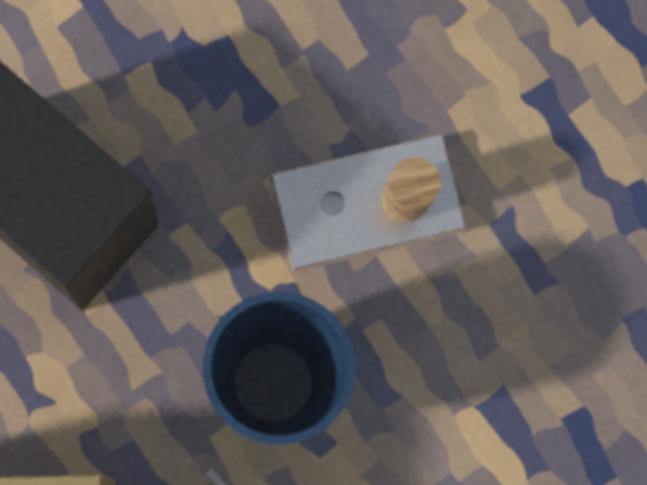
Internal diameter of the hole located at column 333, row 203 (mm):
9 mm
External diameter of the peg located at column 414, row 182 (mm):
18 mm
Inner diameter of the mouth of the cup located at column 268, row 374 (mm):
44 mm
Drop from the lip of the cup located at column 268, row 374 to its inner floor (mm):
65 mm
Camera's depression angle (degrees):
80°
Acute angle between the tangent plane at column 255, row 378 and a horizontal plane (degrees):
0°
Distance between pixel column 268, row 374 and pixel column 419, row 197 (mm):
84 mm
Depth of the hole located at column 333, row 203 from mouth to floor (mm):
6 mm
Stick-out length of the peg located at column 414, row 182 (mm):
29 mm
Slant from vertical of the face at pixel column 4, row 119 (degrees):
90°
